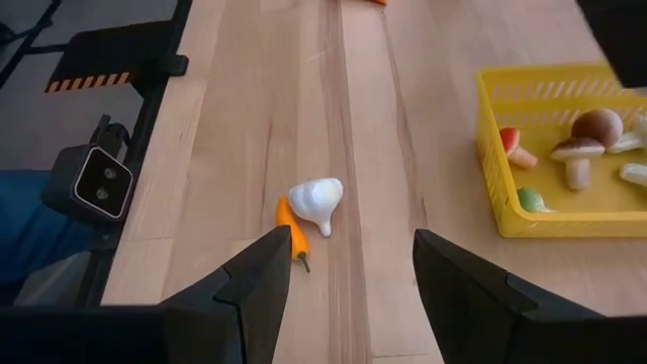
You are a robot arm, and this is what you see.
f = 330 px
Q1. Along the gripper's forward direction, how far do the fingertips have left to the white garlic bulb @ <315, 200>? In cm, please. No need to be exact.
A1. Close to 10 cm.

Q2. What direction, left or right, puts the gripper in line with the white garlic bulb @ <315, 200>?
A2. Left.

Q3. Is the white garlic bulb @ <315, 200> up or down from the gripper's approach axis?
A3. Move down.

